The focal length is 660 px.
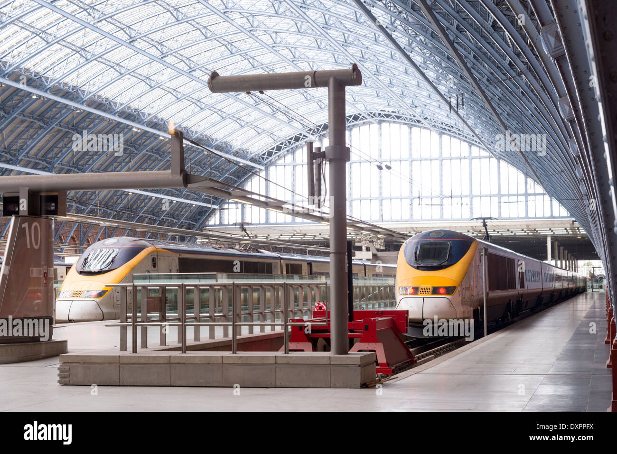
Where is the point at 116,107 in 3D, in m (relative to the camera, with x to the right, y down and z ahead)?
(-12.66, -7.91, 43.91)

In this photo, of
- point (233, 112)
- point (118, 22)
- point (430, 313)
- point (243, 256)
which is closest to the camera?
point (430, 313)

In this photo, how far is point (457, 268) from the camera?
768 inches

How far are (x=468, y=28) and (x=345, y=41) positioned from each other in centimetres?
2262

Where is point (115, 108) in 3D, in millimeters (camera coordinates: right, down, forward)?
(-12765, -7800, 43844)

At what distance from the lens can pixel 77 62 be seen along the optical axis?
126 ft

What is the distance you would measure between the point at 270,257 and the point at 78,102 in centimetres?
1756

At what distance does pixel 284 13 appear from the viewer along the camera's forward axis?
126ft

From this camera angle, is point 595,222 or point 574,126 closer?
point 574,126

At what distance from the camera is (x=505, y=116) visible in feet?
89.9

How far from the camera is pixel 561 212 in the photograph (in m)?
58.7

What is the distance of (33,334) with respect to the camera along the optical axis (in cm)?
1291

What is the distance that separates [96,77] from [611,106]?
40.8m

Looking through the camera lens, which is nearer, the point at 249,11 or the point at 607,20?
the point at 607,20

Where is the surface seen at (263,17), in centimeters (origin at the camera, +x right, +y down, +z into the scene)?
(-279, -1290, 4084)

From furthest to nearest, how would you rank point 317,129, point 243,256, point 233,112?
point 317,129 > point 233,112 > point 243,256

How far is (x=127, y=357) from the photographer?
9703 mm

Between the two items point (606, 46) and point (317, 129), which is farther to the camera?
point (317, 129)

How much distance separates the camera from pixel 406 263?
20.4 meters

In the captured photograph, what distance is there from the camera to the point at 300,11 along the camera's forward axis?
37.4 metres

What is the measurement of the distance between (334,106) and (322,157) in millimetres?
739

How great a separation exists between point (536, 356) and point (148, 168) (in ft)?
157

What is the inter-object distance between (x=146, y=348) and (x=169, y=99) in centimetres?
3932
